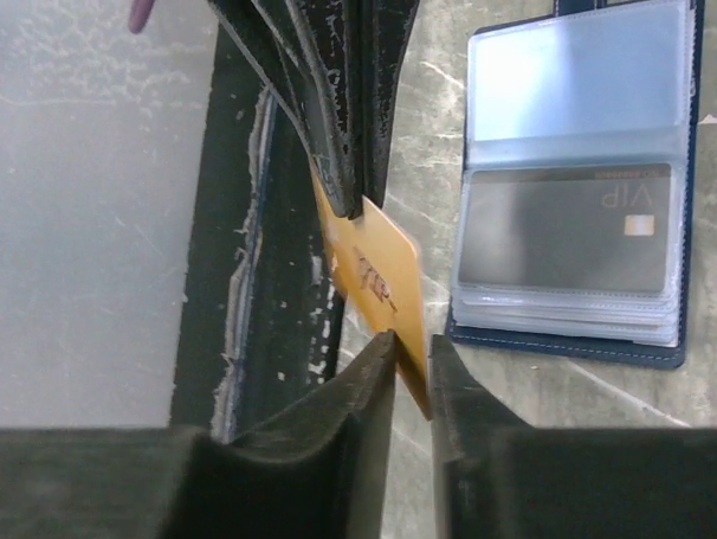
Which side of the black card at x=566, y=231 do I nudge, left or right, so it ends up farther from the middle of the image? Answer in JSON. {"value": "left"}
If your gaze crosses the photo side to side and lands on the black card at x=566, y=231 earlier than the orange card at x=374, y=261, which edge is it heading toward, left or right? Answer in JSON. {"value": "left"}
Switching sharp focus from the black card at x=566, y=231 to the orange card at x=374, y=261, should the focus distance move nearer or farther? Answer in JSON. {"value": "nearer"}
